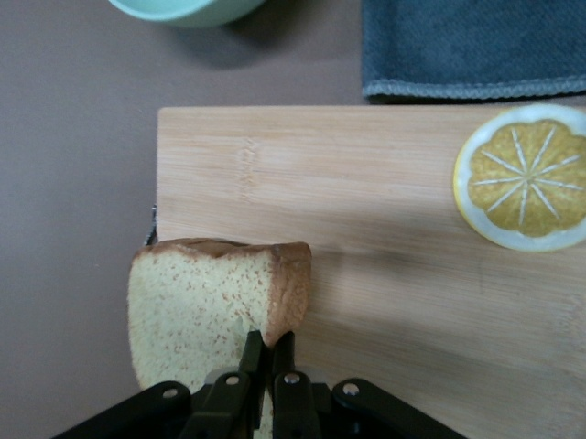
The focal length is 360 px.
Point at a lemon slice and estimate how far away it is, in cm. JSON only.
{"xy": [519, 174], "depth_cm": 14.2}
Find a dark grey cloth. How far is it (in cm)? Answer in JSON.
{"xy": [452, 49], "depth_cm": 15.7}
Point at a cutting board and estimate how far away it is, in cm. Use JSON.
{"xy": [464, 325], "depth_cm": 16.0}
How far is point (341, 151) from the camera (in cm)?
17.6
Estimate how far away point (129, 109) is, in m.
0.246
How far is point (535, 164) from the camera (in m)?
0.140
